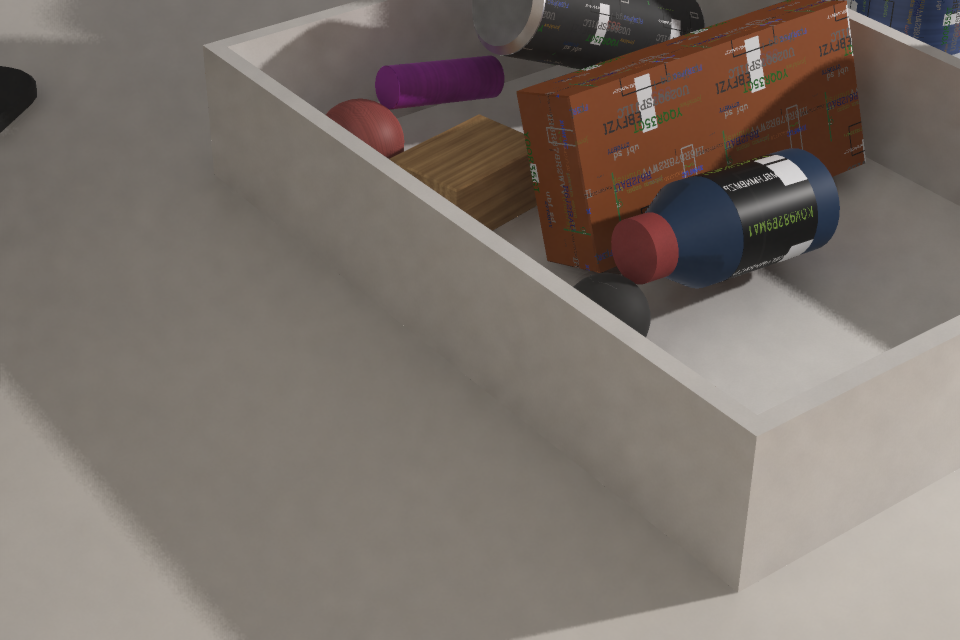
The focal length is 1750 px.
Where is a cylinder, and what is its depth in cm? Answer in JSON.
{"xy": [439, 82], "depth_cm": 90.9}
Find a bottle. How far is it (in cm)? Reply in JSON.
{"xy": [730, 221], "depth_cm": 77.5}
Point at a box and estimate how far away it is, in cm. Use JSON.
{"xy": [687, 118], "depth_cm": 83.6}
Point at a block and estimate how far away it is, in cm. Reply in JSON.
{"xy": [476, 169], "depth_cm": 85.8}
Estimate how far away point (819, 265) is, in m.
0.852
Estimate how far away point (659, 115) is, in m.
0.826
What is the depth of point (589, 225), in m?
0.814
